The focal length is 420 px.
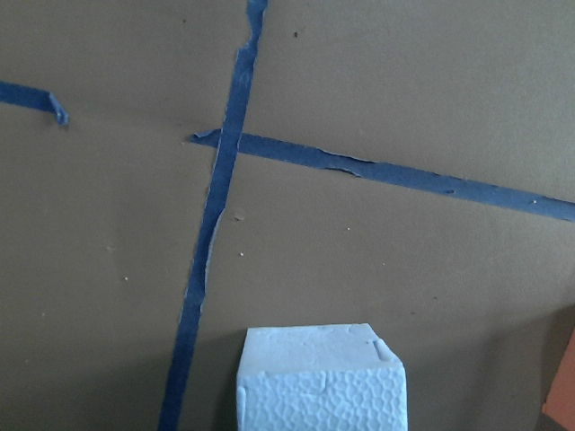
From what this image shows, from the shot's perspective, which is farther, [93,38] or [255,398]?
[93,38]

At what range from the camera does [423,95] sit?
20.5 cm

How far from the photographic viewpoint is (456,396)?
0.207m

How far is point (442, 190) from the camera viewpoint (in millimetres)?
206

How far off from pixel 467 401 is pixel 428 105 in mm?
149

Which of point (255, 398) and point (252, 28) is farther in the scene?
point (252, 28)

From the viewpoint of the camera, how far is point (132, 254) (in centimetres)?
20.2

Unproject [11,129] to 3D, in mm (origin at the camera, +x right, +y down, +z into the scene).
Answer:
(-134, -41, 200)

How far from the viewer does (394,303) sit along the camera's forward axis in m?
0.206

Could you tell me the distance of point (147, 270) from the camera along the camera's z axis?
7.97 inches

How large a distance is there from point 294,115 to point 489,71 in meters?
0.099

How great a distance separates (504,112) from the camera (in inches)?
8.12

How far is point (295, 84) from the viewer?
0.203 metres

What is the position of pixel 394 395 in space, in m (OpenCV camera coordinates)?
(0.037, 0.064, 0.146)

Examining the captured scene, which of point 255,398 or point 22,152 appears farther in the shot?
point 22,152

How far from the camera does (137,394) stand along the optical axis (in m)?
0.203

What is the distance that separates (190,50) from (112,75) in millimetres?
39

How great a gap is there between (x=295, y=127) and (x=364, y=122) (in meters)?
0.034

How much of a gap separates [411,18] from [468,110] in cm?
5.3

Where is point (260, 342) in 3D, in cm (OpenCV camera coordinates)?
(-1.2, 5.6, 18.2)

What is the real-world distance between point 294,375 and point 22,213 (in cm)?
15.3
